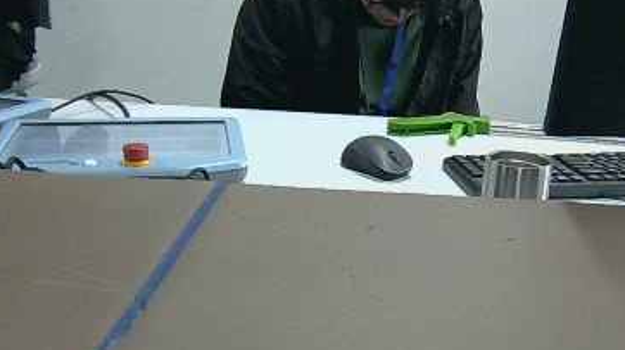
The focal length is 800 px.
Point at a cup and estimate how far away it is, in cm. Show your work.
Location: (518, 175)
Edges: (484, 173), (550, 175)
Span in the image = sqrt((550 - 484)**2 + (175 - 173)**2) = 66 px
Actual span ~ 5.5 cm
Depth = focal length * actual span / span in the image = 800 * 5.5 / 66 = 66.7 cm
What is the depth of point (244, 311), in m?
0.450
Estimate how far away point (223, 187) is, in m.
0.636
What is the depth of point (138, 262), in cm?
50.2
